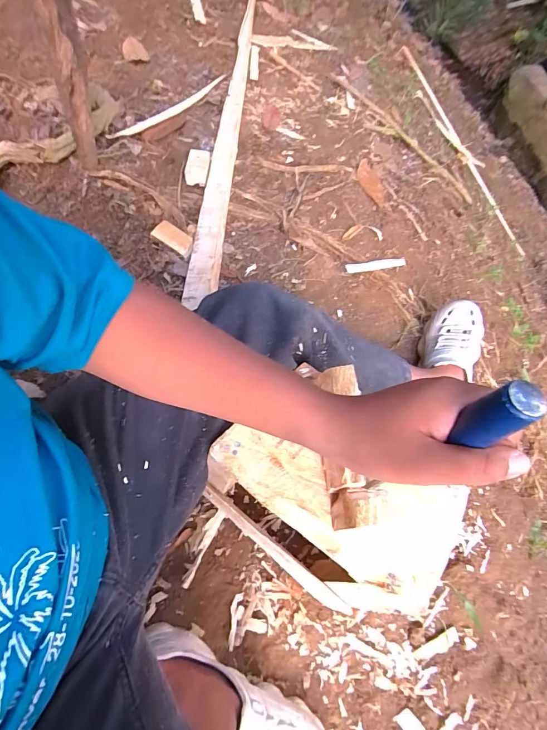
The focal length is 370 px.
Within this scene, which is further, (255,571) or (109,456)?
(255,571)

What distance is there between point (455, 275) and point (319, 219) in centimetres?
45.1

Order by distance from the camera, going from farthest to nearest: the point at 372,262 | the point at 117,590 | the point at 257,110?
the point at 257,110 → the point at 372,262 → the point at 117,590

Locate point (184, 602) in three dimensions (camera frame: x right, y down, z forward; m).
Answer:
(-0.126, 0.337, 0.528)

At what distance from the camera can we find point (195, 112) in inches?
39.33

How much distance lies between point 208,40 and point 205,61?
7.34 inches

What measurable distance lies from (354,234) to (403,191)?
0.327 m

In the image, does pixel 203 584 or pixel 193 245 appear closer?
pixel 203 584

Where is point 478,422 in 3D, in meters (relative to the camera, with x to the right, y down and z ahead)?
(0.118, 0.033, 0.215)

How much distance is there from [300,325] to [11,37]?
1.153 m

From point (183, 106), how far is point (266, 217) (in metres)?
0.444

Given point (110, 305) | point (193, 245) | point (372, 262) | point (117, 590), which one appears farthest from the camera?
point (372, 262)

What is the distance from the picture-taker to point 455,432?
22.8 cm

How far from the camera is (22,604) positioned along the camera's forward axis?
8.65 inches

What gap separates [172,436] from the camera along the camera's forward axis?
1.366 feet

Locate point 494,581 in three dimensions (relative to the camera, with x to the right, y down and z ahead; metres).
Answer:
(0.451, 0.441, 0.759)

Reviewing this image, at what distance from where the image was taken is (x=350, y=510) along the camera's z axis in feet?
1.197

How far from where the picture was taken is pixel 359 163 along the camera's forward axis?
3.347ft

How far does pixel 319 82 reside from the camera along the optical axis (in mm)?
1284

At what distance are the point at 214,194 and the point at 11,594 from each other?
795mm

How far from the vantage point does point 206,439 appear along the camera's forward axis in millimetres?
423

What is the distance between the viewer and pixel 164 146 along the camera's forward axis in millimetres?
900

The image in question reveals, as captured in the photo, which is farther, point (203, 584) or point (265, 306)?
point (203, 584)
